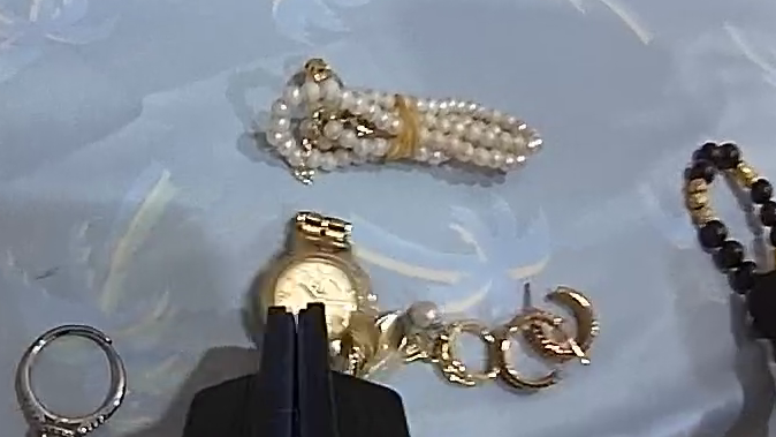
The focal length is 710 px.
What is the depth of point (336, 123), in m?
0.16
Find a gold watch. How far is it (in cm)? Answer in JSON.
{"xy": [318, 269], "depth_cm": 14.3}
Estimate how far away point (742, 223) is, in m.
0.18
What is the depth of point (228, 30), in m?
0.18
